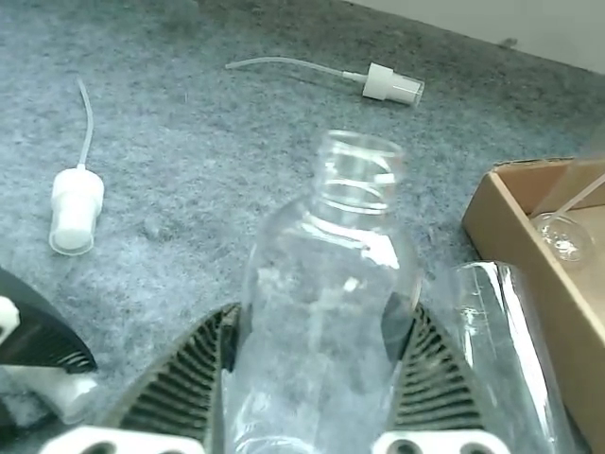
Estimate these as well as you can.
Comparing how far the spot at (531, 403) and the spot at (559, 44) are from the camera, the farther is the spot at (559, 44).
From the viewpoint of this photo, the spot at (524, 236) is 19.8 centimetres away.
For the spot at (118, 174) versus the spot at (170, 53), closer to the camera is the spot at (118, 174).
The spot at (554, 346) is at a depth of 18.8 centimetres.
From where the picture was taken, the spot at (584, 98) is about 34.9 centimetres away.
Taking depth into account, the spot at (524, 236) and the spot at (559, 44) are 26.9 centimetres apart.
